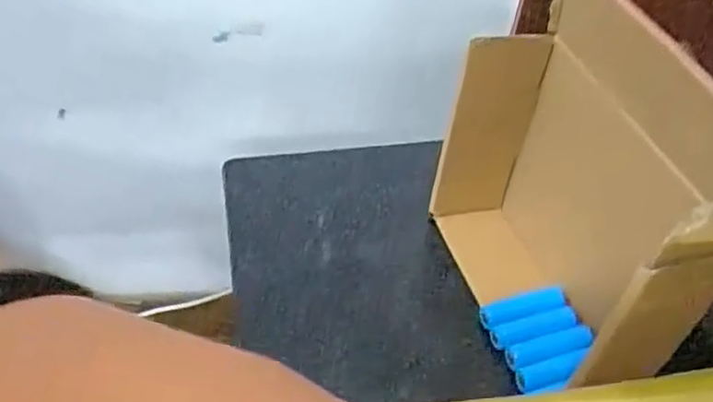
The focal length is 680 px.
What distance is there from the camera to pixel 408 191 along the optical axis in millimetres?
466

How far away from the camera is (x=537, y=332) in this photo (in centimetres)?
38.6

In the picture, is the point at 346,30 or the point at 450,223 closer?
the point at 450,223

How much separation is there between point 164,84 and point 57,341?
0.560 m

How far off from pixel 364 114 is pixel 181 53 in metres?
0.396

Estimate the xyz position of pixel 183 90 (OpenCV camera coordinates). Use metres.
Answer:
(-0.186, -0.119, 0.732)

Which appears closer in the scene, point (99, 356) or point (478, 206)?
point (99, 356)

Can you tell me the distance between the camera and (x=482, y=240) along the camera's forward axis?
47.4 centimetres

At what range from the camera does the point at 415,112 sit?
1078mm

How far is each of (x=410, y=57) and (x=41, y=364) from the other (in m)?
0.793

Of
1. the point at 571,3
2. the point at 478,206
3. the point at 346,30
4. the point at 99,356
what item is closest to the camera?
the point at 99,356

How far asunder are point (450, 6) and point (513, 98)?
0.462m

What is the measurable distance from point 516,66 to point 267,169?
0.616ft

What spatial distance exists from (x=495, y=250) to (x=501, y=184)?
2.16 inches

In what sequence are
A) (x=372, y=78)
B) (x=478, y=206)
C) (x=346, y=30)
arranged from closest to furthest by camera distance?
(x=478, y=206) < (x=346, y=30) < (x=372, y=78)

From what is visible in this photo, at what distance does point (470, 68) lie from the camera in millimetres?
374

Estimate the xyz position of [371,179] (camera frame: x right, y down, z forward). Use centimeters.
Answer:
(1.0, -1.5, 46.8)

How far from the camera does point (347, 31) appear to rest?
33.51 inches

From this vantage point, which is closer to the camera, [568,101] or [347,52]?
[568,101]

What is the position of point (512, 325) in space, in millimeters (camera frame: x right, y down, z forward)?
(89, 71, 387)

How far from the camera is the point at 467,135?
419mm

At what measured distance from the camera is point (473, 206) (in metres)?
0.457

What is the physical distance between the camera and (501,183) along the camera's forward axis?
0.448 meters
